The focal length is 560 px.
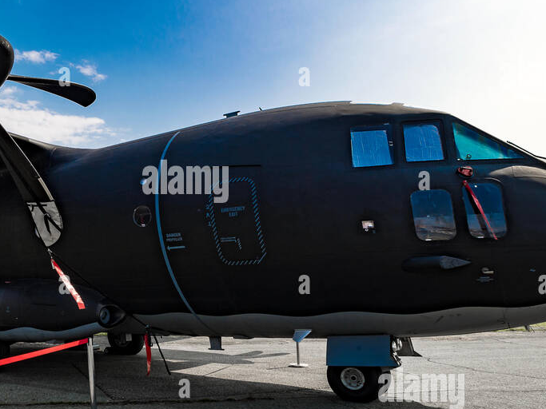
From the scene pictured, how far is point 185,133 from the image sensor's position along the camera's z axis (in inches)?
352

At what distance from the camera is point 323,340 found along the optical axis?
20.3 m

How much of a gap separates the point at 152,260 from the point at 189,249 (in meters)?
0.72

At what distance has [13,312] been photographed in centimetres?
917

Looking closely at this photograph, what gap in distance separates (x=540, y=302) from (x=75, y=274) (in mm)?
6656

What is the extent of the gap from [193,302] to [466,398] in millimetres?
4313

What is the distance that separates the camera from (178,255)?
8076 millimetres

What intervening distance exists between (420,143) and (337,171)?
3.57 ft

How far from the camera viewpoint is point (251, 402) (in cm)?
813

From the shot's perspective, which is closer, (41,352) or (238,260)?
(41,352)

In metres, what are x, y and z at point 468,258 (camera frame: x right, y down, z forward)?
(2.28, 0.65, 7.05)

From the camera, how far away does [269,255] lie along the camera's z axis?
7660mm

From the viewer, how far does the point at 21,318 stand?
358 inches

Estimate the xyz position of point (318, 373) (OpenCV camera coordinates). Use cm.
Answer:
(87, 336, 1125)

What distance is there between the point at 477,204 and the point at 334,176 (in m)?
1.72

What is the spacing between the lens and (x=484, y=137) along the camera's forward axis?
24.9 ft

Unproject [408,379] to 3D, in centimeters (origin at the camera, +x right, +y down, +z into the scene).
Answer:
(244, 322, 1068)

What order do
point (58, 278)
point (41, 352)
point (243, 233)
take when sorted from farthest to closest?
1. point (58, 278)
2. point (243, 233)
3. point (41, 352)

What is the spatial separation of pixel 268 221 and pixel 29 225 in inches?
181

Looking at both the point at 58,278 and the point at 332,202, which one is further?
the point at 58,278

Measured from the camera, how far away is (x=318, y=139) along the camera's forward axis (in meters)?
7.90

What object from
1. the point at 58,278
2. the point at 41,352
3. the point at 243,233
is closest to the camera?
the point at 41,352
